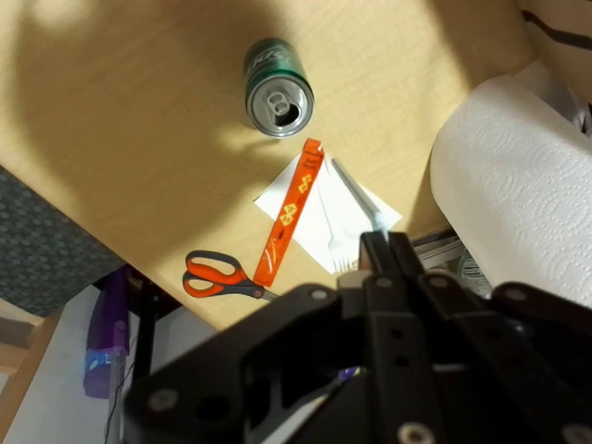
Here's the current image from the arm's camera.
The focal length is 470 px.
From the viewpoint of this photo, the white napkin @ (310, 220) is 22 inches away.
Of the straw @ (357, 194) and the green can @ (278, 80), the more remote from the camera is the straw.
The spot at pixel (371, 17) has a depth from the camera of 17 inches.
